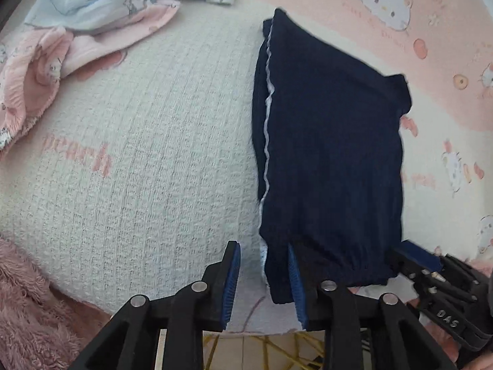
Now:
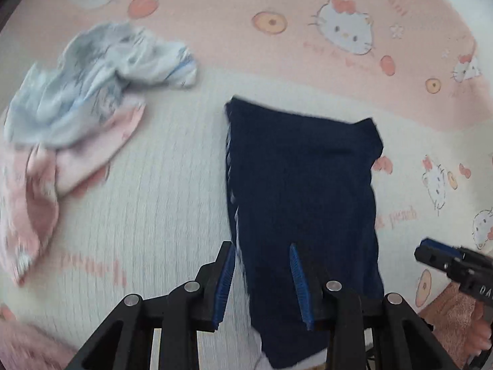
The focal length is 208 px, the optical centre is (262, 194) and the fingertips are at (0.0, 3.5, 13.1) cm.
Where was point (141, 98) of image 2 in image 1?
[177, 1]
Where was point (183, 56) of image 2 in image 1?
out of view
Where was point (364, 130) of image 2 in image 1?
[395, 85]
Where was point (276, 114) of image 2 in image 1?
[315, 41]
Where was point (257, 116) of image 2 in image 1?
[297, 36]
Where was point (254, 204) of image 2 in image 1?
[281, 117]
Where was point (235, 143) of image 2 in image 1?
[271, 52]
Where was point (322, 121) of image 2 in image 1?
[357, 63]
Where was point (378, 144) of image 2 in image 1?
[407, 100]
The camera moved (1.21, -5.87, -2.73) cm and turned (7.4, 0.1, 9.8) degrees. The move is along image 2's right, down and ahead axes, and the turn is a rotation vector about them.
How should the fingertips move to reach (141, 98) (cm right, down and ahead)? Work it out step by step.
In image 1: (177, 1)
Lens distortion: too large to triangulate
Depth ~ 18.8 cm
Right of the camera ~ -13.7 cm
Down from the camera ~ -10.8 cm
From the fingertips = (right, down, depth) - fingertips = (-13.7, -10.8, 18.8) - (0.0, 3.5, 13.1) = (-13.7, -14.3, 5.7) cm
Would closing now pinch that exact spot? no
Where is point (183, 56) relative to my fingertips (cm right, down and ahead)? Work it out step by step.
In image 1: out of view, so can't triangulate
Depth ~ 20.6 cm
Right of the camera ~ -10.1 cm
Down from the camera ~ -17.5 cm
From the fingertips = (right, down, depth) - fingertips = (-10.1, -17.5, 20.6) - (0.0, 3.5, 13.1) = (-10.1, -21.0, 7.5) cm
Would closing now pinch that exact spot? no
